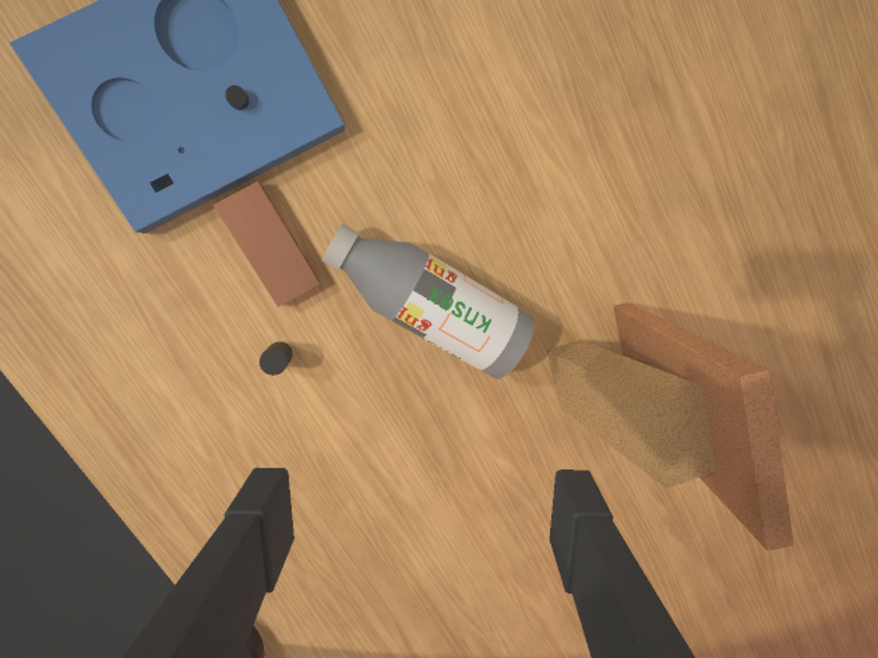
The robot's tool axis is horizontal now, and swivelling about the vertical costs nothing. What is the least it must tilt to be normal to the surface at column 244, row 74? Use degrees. 90°
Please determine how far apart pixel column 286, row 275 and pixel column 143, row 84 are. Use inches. 5.8 in
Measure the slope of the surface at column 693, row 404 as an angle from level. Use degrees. 0°
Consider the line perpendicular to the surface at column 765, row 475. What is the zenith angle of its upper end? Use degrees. 13°
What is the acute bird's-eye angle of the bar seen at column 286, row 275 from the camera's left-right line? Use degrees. 61°
